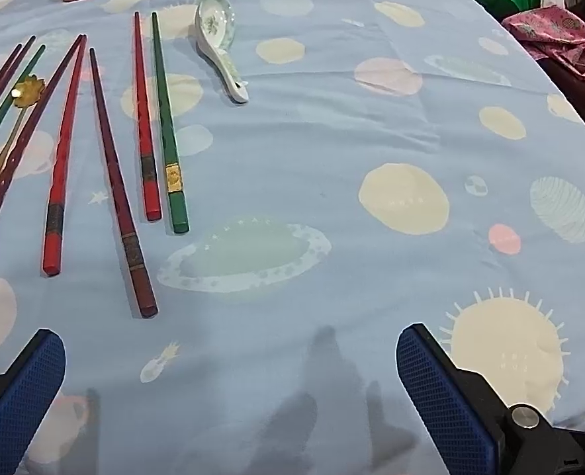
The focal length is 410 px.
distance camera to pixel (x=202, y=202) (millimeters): 193
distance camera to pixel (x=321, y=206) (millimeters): 195
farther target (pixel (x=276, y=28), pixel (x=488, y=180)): pixel (x=276, y=28)
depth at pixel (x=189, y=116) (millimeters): 229
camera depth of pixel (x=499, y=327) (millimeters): 163
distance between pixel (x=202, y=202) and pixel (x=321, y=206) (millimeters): 57
